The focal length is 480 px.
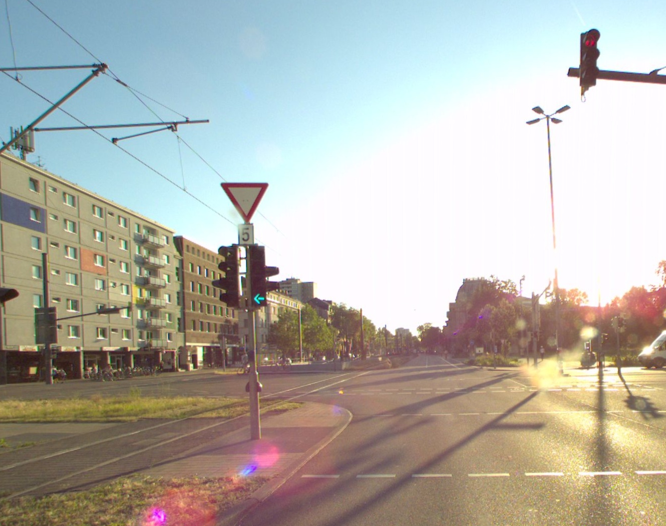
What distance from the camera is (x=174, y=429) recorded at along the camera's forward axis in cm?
1094

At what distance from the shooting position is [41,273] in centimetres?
5492

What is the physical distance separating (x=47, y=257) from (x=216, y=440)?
53.7m

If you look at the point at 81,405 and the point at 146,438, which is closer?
the point at 146,438

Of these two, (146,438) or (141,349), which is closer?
(146,438)

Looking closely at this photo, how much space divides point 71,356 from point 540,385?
54.0 meters

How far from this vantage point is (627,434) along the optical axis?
24.2ft

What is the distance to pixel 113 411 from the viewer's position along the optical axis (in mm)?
14252

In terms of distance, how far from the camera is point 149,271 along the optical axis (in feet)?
243

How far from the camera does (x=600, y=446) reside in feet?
21.3

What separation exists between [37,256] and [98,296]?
8866 mm

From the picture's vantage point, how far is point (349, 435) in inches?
340

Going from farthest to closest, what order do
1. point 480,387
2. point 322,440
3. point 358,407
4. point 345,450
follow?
point 480,387 → point 358,407 → point 322,440 → point 345,450

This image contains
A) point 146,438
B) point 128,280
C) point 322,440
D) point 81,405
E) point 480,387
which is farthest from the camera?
point 128,280

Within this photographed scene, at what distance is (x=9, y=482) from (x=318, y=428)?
4.79 m

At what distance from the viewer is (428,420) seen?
400 inches

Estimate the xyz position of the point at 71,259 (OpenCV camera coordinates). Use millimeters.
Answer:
(-27168, 262, 59407)

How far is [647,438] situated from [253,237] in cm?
778

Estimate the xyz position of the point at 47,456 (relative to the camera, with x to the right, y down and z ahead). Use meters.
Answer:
(-4.74, 3.29, 8.86)

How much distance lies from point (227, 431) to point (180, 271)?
75077 mm

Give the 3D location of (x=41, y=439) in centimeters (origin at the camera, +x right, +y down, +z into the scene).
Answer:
(-567, 354, 1048)

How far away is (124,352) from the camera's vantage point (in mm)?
66548
